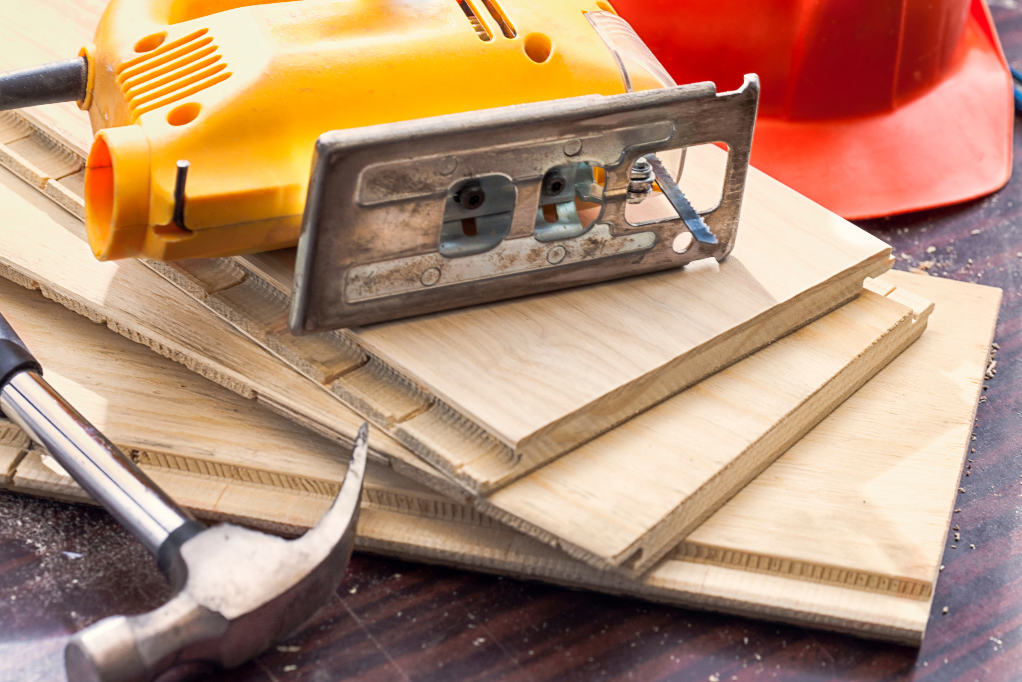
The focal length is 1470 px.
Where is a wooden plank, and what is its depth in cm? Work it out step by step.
Position in the image: (589, 339)
Edges: (349, 400), (885, 257)
Size in pixels = sqrt((885 - 349)^2 + (400 - 257)^2) = 555 px
True size: about 19.5 cm
Depth = focal length * true size / size in pixels = 1470 * 19.5 / 555 = 51.6 cm
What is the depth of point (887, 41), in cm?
67.8
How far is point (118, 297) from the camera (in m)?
0.547
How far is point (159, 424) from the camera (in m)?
0.520
